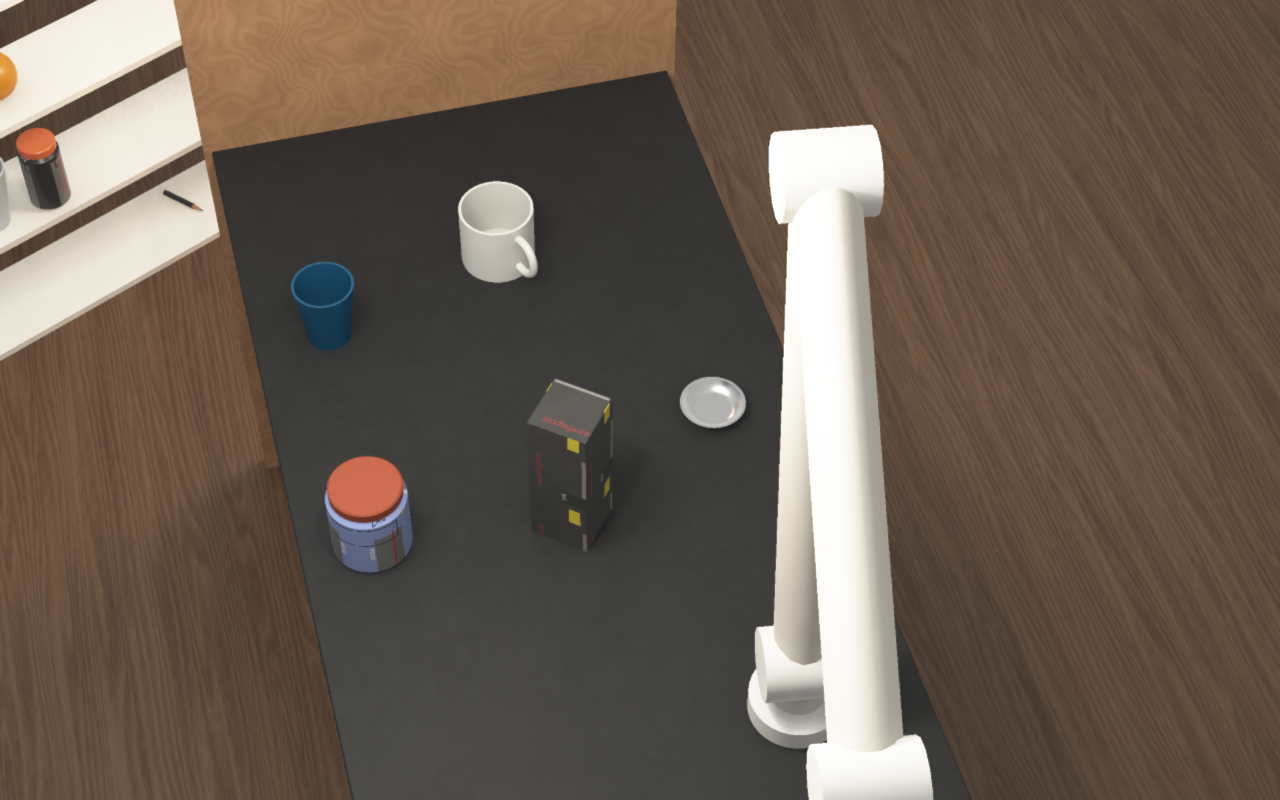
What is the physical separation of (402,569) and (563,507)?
19.5 centimetres

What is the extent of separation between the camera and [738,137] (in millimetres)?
3815

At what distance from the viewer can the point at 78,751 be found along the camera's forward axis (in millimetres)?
3024

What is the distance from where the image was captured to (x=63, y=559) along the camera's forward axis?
3.23 metres

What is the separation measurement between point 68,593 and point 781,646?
1.40 m

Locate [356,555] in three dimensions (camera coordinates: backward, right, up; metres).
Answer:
(-2.379, -0.310, -0.170)

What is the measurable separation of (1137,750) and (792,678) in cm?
102.9

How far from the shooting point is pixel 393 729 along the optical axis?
2282 mm

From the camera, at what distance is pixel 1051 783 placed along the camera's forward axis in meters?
3.01

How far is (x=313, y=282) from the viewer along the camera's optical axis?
102.15 inches

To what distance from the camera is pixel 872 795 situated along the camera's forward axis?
1.66m

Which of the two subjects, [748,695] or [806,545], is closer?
[806,545]

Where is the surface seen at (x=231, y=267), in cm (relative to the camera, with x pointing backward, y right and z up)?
(-299.3, -56.1, 18.2)

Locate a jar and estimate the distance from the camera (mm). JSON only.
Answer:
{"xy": [368, 514], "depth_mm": 2327}

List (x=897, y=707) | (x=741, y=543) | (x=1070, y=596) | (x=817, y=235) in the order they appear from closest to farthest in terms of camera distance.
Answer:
(x=897, y=707) → (x=817, y=235) → (x=741, y=543) → (x=1070, y=596)

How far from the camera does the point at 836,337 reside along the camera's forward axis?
178.1 cm

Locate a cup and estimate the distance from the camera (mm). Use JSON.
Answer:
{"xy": [325, 303], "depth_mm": 2622}

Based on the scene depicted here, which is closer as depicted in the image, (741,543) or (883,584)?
(883,584)

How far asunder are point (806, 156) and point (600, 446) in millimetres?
601
